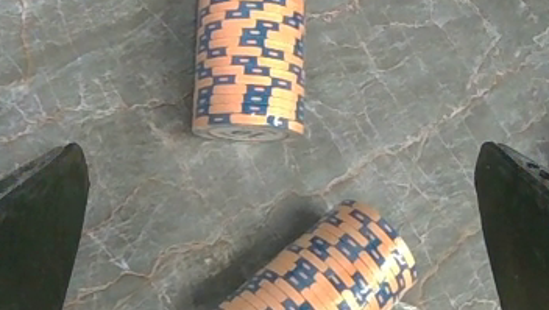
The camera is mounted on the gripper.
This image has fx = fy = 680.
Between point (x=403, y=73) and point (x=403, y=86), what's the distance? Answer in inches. 0.2 in
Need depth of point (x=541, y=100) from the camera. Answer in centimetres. 32.3 cm
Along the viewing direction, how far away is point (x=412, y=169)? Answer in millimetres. 290 mm
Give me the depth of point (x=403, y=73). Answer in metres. 0.295 m
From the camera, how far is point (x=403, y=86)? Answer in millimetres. 294 mm
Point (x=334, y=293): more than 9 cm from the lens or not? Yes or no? yes
